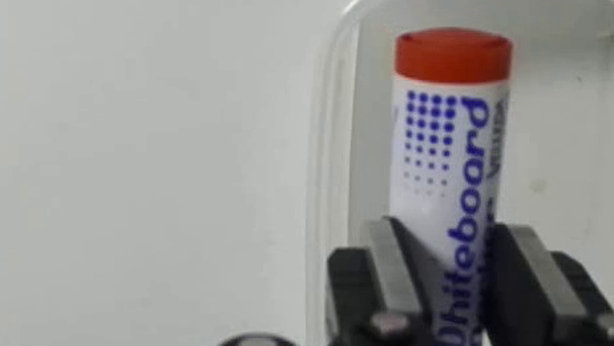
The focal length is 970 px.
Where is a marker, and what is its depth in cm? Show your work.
Location: (452, 60)
Endpoints: (389, 202), (494, 213)
Size in the image = sqrt((494 - 389)**2 + (213 - 202)**2) = 106 px
Physical size ~ 1.8 cm
Depth = focal length * physical size / size in the image = 970 * 1.8 / 106 = 16.5 cm
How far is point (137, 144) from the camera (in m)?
0.33
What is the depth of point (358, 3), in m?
0.31
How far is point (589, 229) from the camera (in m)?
0.34
